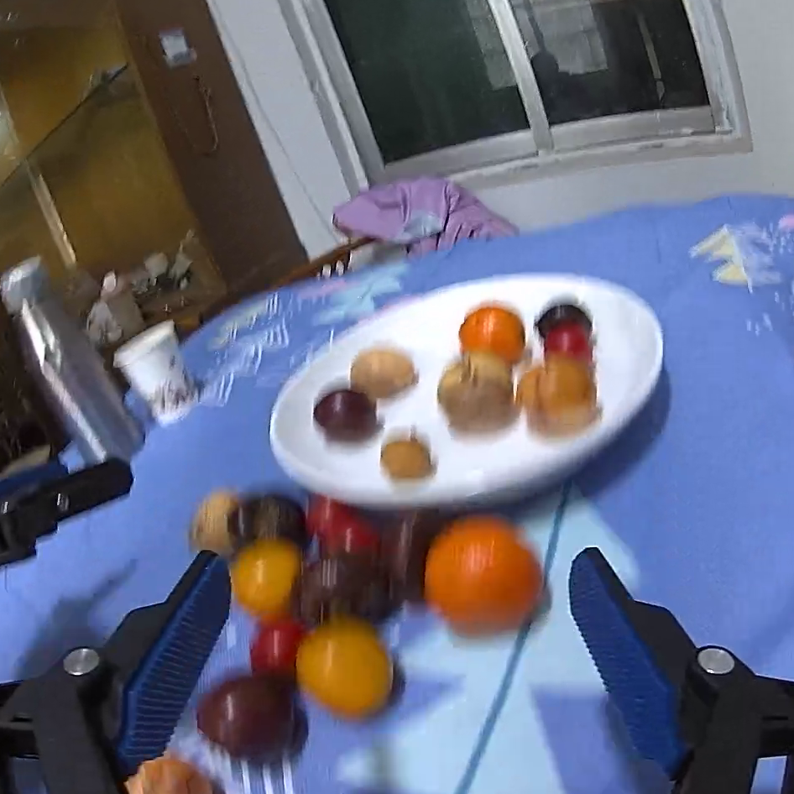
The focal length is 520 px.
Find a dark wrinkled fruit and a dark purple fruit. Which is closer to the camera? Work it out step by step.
Dark wrinkled fruit: pixel (336, 583), depth ≈ 20.6 cm
Dark purple fruit: pixel (345, 413), depth ≈ 31.7 cm
Compare the depths: 20.6 < 31.7
Answer: dark wrinkled fruit
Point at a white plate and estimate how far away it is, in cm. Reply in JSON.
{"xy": [462, 458], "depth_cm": 29.2}
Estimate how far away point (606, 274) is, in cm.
44.7
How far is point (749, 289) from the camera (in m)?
0.347
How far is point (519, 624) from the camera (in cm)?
19.8
